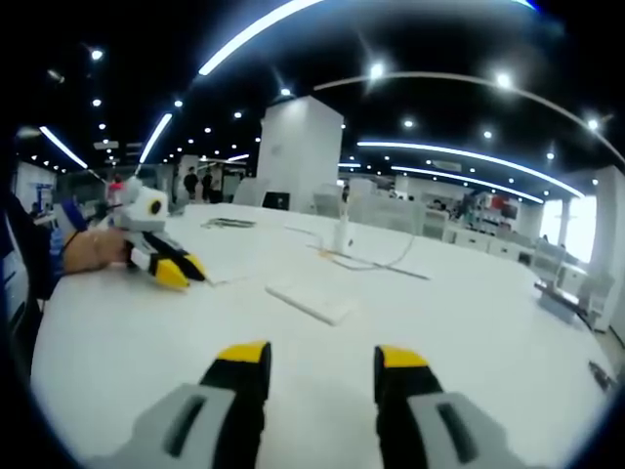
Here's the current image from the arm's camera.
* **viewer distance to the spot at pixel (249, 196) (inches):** 76.8
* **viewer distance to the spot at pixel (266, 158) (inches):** 139.5
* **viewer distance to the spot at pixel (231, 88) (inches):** 103.6
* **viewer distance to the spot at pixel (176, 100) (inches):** 100.2
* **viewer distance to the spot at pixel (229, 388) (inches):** 2.4
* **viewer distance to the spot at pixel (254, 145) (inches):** 189.5
